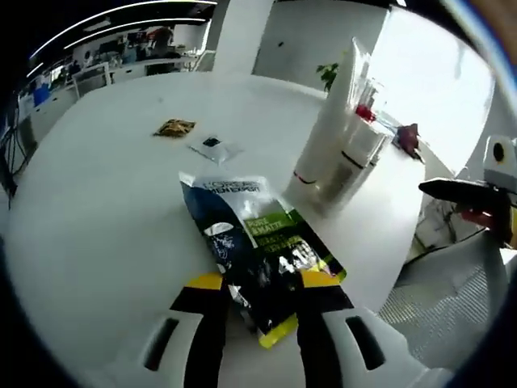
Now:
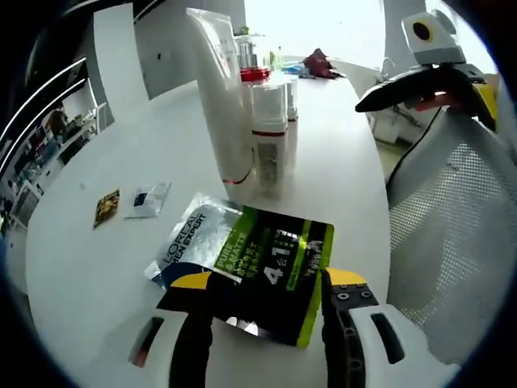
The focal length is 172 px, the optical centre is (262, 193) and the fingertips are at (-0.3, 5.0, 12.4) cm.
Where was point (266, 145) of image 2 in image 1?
[345, 169]
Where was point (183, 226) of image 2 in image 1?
[238, 181]
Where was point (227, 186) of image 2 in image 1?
[293, 178]
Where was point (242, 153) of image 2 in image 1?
[324, 163]
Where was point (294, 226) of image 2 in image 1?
[319, 251]
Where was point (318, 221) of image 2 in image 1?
[338, 261]
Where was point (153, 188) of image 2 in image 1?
[227, 142]
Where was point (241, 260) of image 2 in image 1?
[266, 236]
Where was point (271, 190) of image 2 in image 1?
[323, 205]
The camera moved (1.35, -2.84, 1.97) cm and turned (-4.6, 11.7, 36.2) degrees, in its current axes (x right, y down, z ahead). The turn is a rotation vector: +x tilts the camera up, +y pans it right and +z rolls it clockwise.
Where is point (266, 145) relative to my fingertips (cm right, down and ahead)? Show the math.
Match in image 1: (345, 169)
Lens distortion: too large to triangulate
Depth by eye: about 14.0 cm
Right of the camera = (x - centre x) * depth / focal length = (266 - 262) * 14.0 / 172 = 0.3 cm
Down from the camera = (y - centre y) * depth / focal length = (145 - 193) * 14.0 / 172 = -3.9 cm
From the fingertips = (right, down, depth) - fingertips = (0.3, -3.9, 14.0) - (-0.3, 5.0, 12.4) = (0.6, -8.9, 1.6) cm
Would closing now pinch that exact spot? no
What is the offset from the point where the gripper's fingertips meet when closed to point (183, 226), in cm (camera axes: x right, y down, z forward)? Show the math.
Match in image 1: (238, 181)
Lens distortion: too large to triangulate
Depth by eye: about 17.0 cm
Right of the camera: about -8.5 cm
Down from the camera: about 3.6 cm
From the fingertips = (right, down, depth) - fingertips = (-8.5, 3.6, 17.0) - (-0.3, 5.0, 12.4) = (-8.2, -1.4, 4.6) cm
Would closing now pinch that exact spot? no
